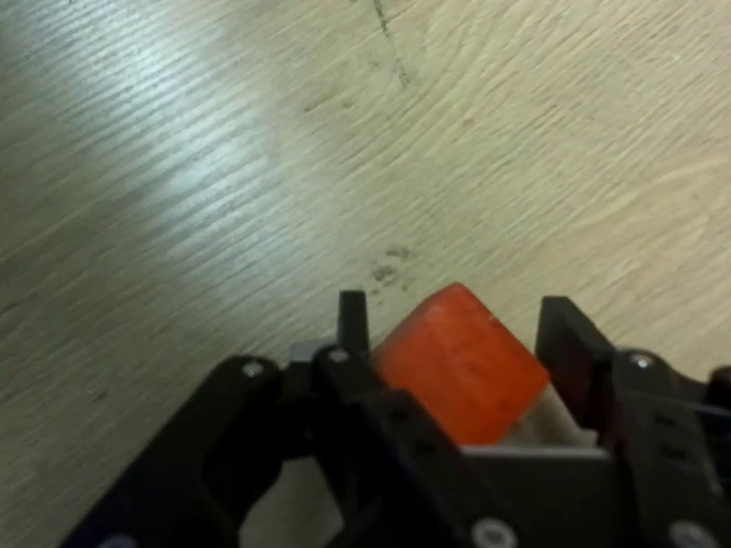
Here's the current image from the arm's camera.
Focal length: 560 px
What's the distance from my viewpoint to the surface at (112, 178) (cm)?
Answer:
~21 cm
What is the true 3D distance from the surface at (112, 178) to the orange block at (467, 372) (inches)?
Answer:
~6 in
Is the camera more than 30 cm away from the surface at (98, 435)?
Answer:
nope
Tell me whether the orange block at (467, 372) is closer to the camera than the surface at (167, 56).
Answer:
yep
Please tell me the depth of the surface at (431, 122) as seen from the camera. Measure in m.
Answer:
~0.23 m
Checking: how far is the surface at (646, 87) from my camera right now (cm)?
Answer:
~25 cm
